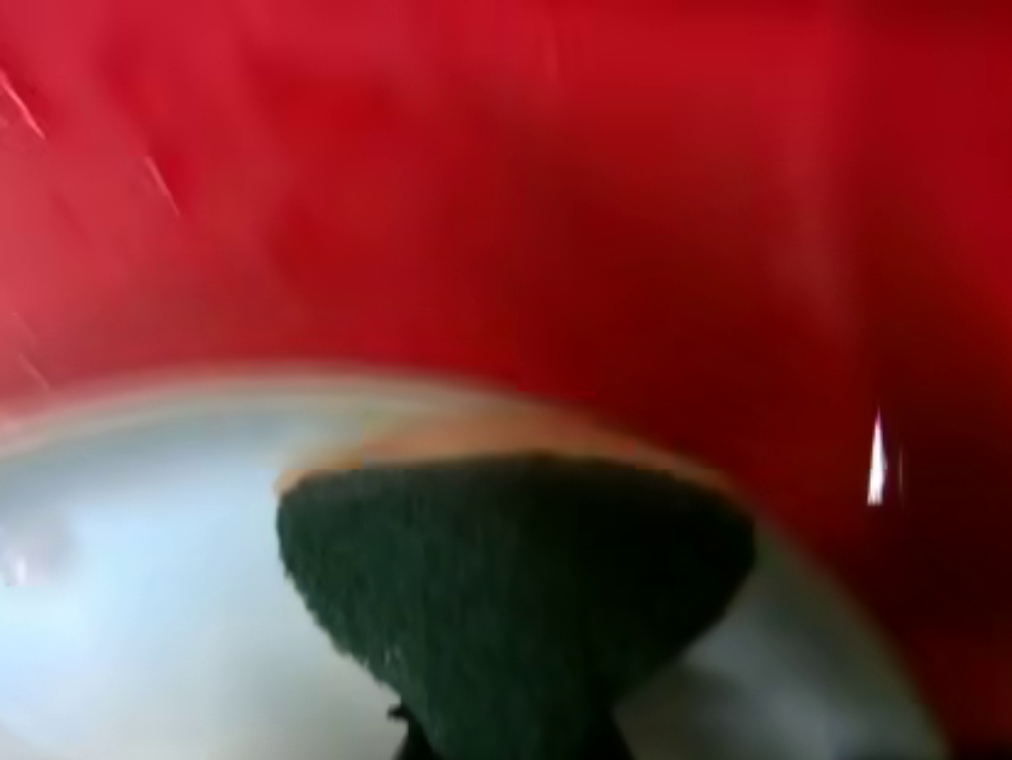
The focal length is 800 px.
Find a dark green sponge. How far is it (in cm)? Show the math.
Location: (514, 577)
Edge pixels: (395, 466), (640, 680)
Size in pixels = sqrt((640 - 395)^2 + (680 - 466)^2) = 325 px
True size ≈ 3.1 cm
Distance from the camera = focal length * true size / size in pixels = 800 * 3.1 / 325 = 7.6 cm
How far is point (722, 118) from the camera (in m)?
0.114
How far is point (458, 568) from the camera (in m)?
0.073
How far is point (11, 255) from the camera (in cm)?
9.5
